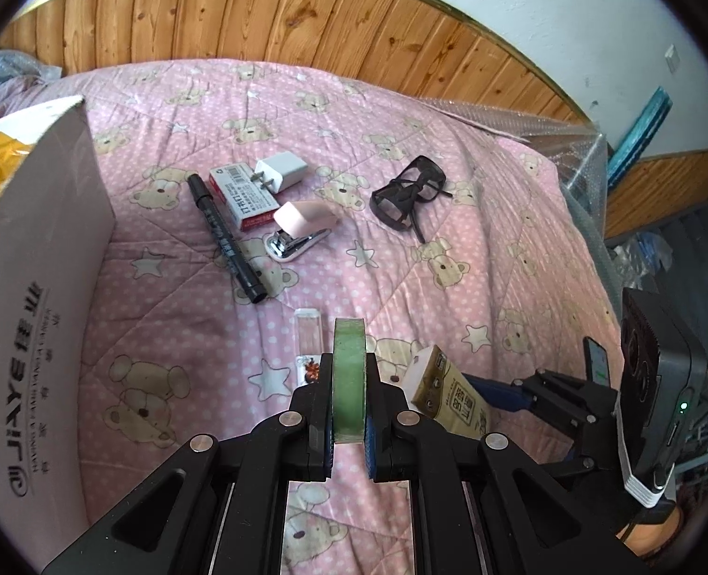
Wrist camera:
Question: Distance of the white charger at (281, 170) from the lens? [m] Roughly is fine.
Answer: 0.23 m

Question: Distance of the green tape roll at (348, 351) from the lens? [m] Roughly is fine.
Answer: 0.09 m

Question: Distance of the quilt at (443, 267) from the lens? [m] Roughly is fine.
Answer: 0.28 m

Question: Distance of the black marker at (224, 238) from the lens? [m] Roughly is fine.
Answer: 0.19 m

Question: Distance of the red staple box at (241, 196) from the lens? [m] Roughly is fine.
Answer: 0.21 m

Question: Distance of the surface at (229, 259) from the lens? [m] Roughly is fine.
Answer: 0.19 m

